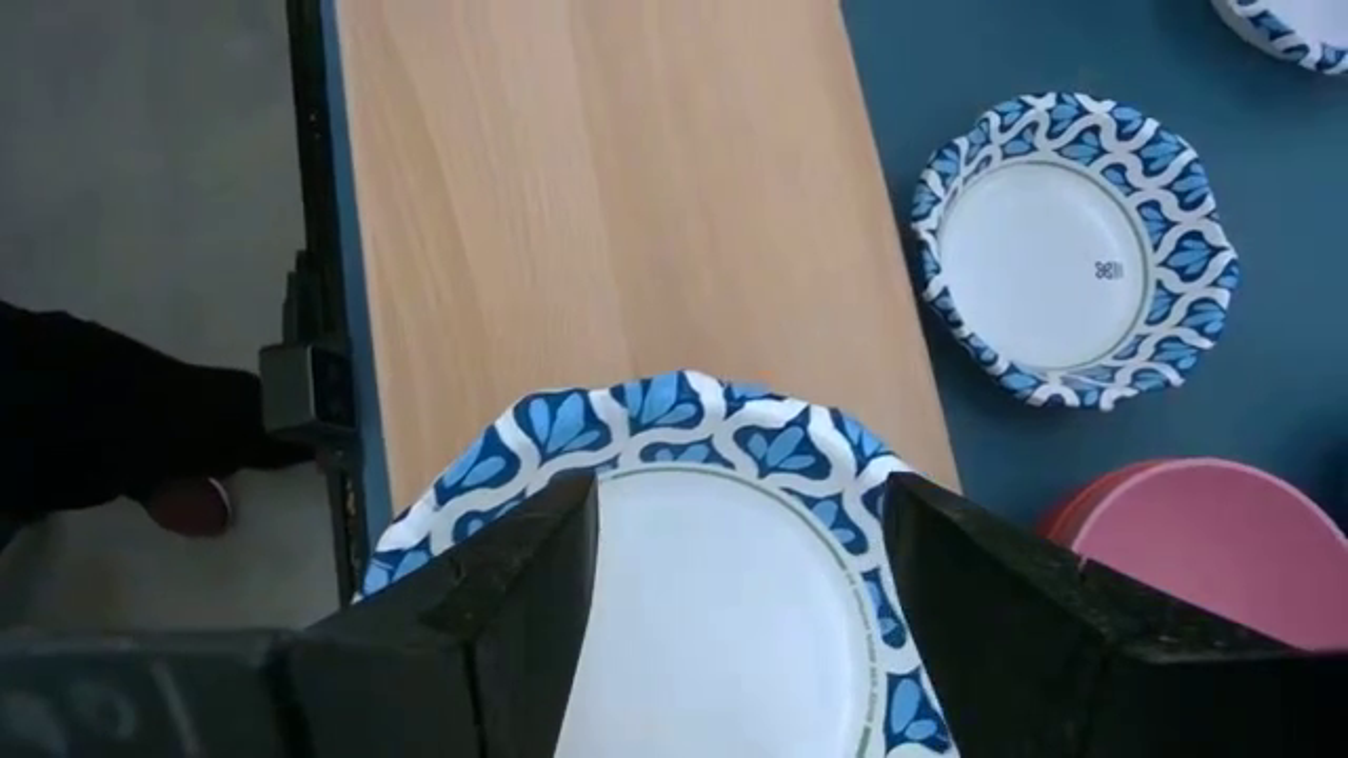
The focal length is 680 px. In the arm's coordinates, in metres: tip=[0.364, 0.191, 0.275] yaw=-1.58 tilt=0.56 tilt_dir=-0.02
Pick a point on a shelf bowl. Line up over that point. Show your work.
Shelf bowl: at (696, 527)
Going straight down, the gripper lands at: (718, 510)
Offset right in the image ≈ -0.008 m
Offset up in the image ≈ -0.005 m
Image right, in the arm's axes = (cos(yaw), sin(yaw)) = (cos(-1.58), sin(-1.58)) = (-0.009, -1.000)
Image up, in the arm's axes = (-sin(yaw), cos(yaw)) = (1.000, -0.009)
Move = offset right * image right + offset up * image up = -0.008 * (-0.009, -1.000) + (-0.005) * (1.000, -0.009) = (-0.005, 0.008) m
Target = tip + move = (0.364, 0.191) + (-0.005, 0.008) = (0.359, 0.199) m
Length of the move = sqrt((-0.005)^2 + 0.008^2) = 0.009 m
Lined up to begin with (within 0.02 m)? 0.009 < 0.02, so yes
